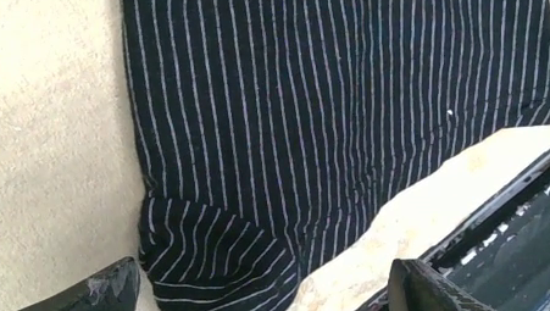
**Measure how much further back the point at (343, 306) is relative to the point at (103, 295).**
4.2 inches

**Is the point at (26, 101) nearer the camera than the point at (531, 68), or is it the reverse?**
the point at (26, 101)

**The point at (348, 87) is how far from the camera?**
7.7 inches

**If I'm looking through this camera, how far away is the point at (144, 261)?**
7.0 inches

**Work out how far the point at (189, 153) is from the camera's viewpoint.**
6.9 inches

